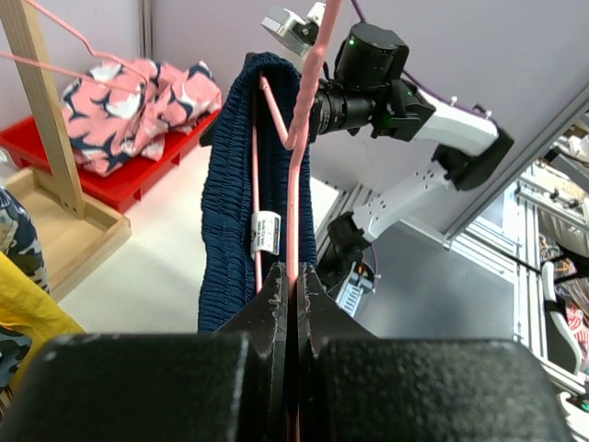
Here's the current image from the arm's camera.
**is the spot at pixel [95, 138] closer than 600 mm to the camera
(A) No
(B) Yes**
A

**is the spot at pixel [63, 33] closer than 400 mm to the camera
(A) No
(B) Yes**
A

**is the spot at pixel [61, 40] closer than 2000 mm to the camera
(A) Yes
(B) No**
A

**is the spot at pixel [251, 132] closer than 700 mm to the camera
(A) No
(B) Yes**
B

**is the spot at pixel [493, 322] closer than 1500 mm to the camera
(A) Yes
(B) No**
A

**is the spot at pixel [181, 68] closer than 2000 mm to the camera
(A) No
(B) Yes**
B

